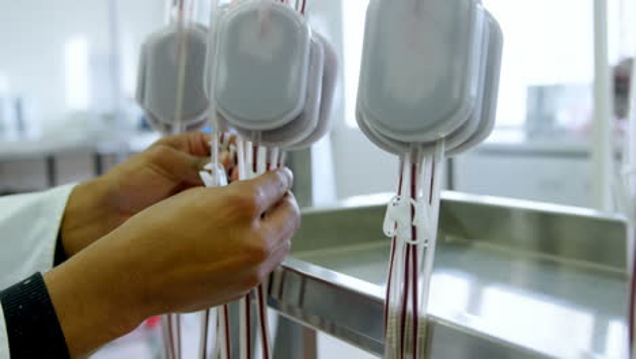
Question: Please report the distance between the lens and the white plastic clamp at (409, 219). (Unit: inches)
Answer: It's about 26.9 inches away.

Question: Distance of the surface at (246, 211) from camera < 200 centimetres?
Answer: yes

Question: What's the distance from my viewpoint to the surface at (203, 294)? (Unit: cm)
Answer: I'd say 74.1 centimetres.

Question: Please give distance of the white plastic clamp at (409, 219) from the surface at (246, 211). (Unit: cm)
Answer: 14.4 centimetres

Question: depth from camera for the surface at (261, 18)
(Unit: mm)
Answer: The depth is 721 millimetres.

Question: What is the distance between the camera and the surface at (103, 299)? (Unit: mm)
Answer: Looks like 740 millimetres.

